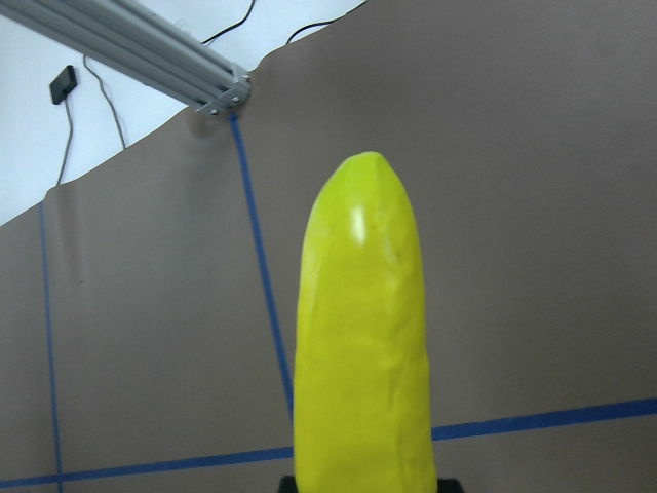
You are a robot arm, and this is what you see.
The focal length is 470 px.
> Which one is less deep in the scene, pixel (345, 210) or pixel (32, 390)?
Pixel (345, 210).
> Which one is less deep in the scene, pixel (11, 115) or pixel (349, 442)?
Pixel (349, 442).
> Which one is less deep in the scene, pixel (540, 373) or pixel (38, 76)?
Pixel (540, 373).
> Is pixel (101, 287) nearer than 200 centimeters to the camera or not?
Yes.
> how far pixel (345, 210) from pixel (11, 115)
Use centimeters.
~115.6 centimeters.
